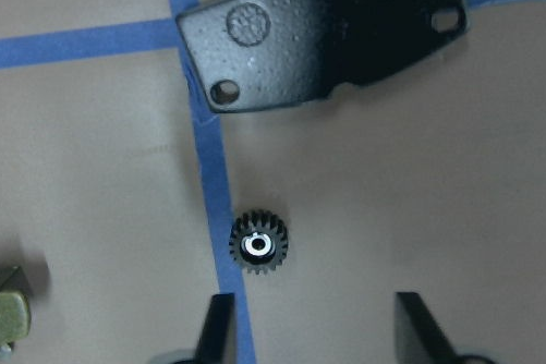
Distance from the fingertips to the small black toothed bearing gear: 38 mm.
